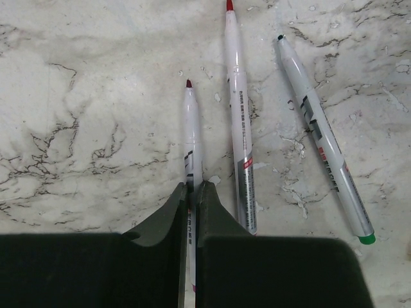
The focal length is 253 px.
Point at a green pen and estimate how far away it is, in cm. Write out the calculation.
Pixel: (321, 141)
Opposite edges: (280, 35), (369, 245)
Size in the image = sqrt((369 - 280)^2 + (245 - 35)^2) = 228 px
True size: about 13.0 cm
Depth = focal length * true size / size in the image = 253 * 13.0 / 228 = 14.4 cm
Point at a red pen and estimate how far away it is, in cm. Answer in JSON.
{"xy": [236, 115], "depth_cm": 13.1}
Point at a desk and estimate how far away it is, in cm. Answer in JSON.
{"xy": [77, 96], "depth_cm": 14.1}
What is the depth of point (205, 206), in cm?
10.2
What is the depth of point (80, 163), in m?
0.151
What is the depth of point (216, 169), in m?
0.149
